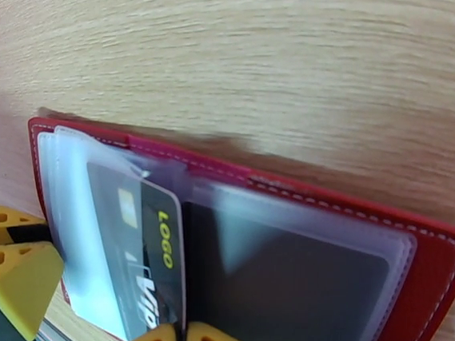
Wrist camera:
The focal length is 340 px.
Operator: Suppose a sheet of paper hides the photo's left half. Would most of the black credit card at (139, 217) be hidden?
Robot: yes
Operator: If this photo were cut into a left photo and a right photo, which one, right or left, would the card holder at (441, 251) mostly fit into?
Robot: right
